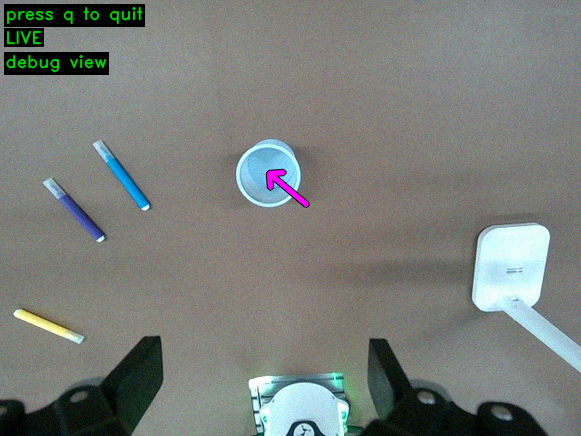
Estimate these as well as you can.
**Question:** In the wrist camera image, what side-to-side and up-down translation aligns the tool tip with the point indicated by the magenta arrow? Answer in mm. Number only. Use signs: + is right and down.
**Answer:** [-24, -87]

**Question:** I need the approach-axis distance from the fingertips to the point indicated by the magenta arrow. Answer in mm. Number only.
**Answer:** 430

